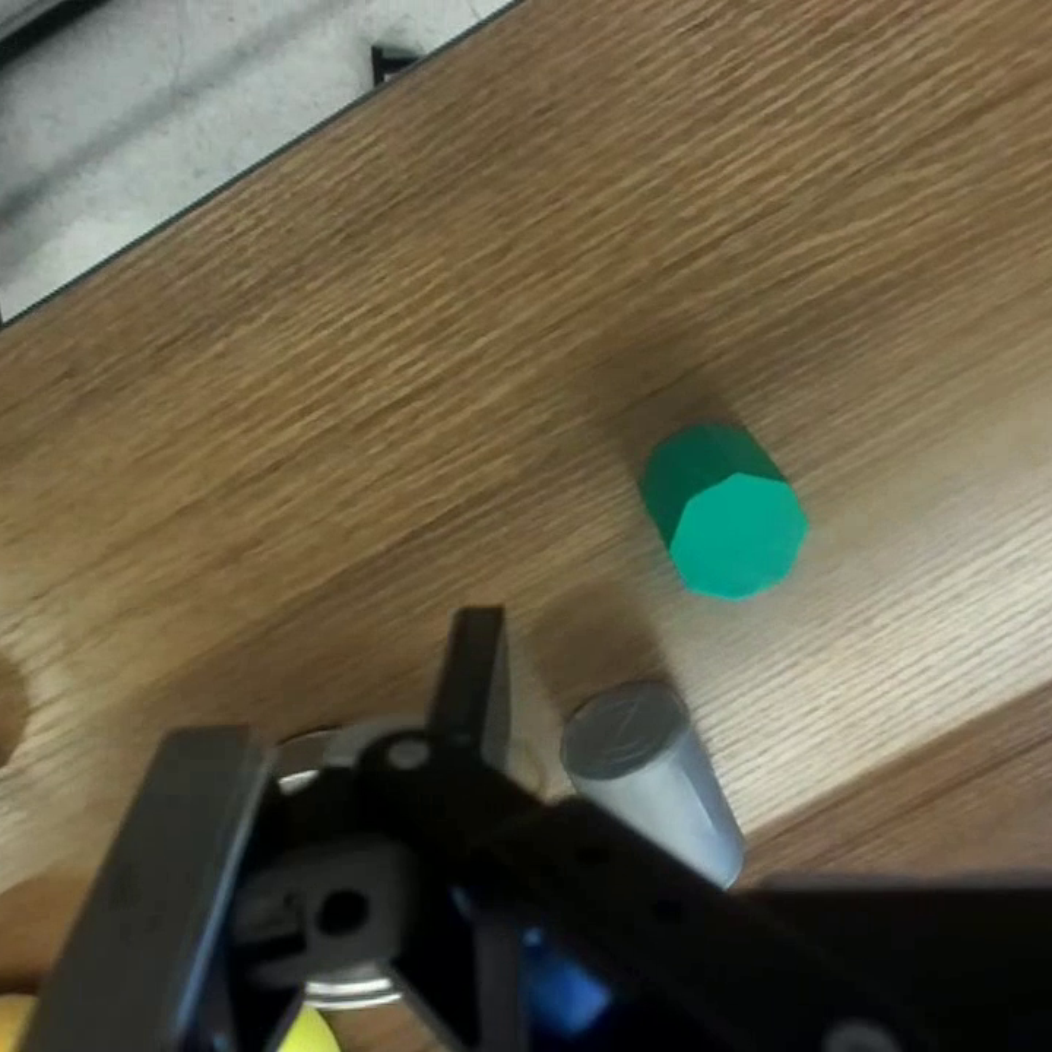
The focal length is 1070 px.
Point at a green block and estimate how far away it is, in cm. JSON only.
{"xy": [718, 494], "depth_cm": 28.3}
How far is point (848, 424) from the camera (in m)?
0.327
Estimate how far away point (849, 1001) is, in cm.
7.3
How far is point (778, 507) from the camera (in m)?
0.287
